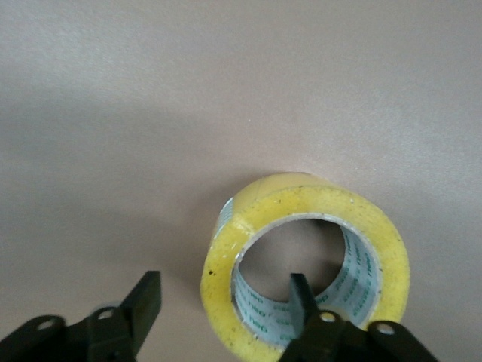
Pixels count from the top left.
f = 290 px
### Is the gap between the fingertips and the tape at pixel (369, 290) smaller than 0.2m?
yep

